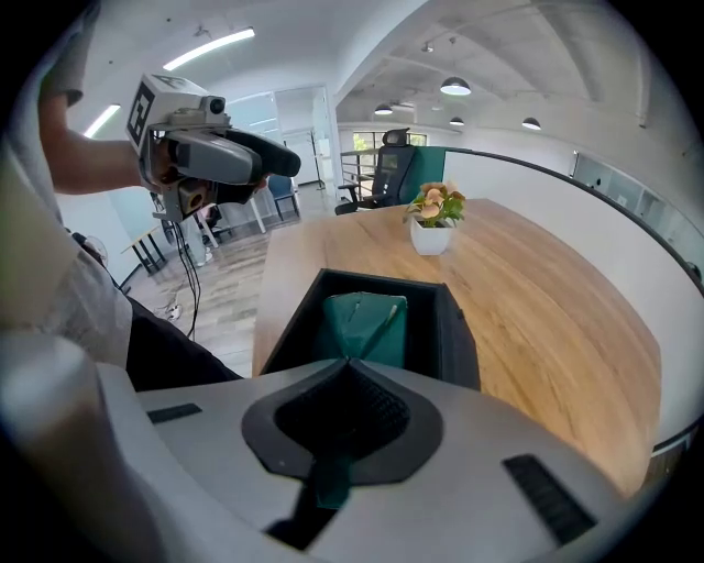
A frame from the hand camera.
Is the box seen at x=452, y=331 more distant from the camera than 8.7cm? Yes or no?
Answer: yes
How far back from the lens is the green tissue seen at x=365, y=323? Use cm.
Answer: Approximately 13cm.
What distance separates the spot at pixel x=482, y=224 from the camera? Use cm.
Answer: About 45cm from the camera.
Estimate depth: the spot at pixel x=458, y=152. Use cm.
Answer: Around 73cm.
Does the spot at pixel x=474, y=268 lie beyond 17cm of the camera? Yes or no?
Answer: yes
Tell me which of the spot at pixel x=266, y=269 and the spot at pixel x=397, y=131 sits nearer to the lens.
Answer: That's the spot at pixel x=266, y=269.
